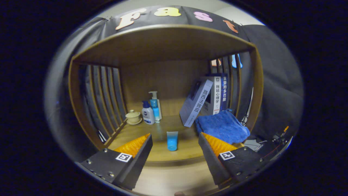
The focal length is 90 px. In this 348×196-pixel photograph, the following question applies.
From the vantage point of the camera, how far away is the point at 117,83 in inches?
16.20

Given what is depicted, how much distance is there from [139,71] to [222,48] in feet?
1.41

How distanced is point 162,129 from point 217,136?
9.55 inches

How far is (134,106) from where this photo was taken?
496mm

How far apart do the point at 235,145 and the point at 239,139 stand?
0.129 ft

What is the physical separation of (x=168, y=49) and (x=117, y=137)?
46.0 centimetres

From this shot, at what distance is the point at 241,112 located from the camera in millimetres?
787

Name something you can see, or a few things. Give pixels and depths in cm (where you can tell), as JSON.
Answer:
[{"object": "desk", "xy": [163, 127], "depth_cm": 39.9}, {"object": "books", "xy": [209, 98]}, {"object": "little blue tube", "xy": [172, 140], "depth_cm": 27.0}]

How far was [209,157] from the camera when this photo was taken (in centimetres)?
8.2

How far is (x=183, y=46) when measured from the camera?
0.782 ft

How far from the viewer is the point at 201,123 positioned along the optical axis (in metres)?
0.30

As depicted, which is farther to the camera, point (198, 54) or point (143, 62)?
point (143, 62)

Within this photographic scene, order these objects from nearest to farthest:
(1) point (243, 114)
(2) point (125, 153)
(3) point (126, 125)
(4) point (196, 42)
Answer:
(2) point (125, 153) → (4) point (196, 42) → (3) point (126, 125) → (1) point (243, 114)

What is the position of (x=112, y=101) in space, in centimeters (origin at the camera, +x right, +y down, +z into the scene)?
(-29.5, 0.0, 33.5)

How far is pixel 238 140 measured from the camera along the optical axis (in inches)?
7.97

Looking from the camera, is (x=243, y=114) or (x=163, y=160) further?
(x=243, y=114)

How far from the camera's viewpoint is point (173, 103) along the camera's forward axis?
51.5cm

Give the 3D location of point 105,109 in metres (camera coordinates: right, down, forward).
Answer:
(-0.289, 0.039, 0.281)
